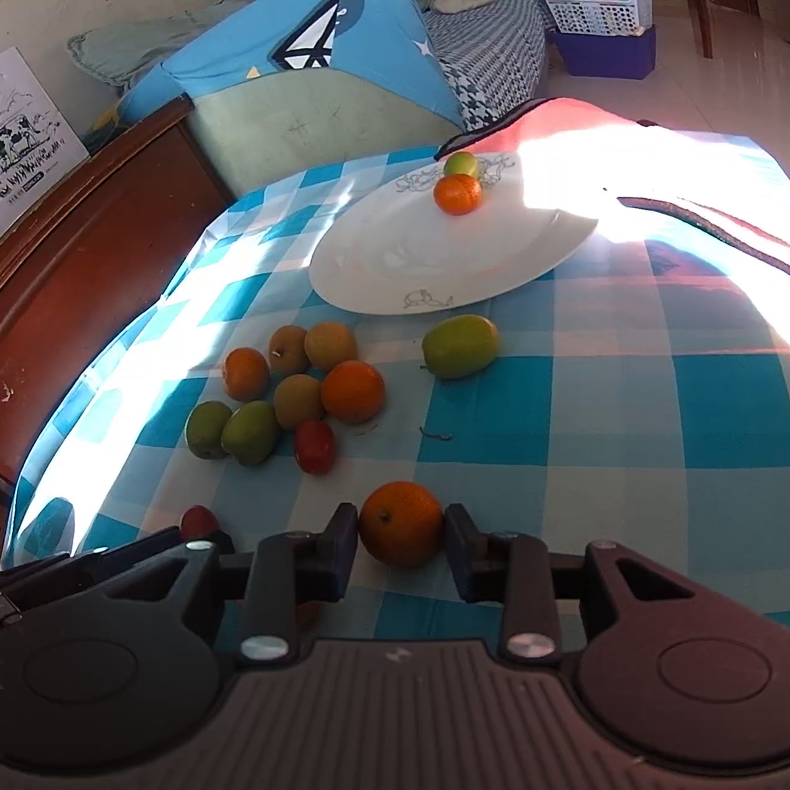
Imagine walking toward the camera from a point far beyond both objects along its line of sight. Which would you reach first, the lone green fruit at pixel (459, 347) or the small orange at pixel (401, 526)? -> the lone green fruit
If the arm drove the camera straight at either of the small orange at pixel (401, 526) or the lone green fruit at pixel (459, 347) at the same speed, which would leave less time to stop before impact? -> the small orange
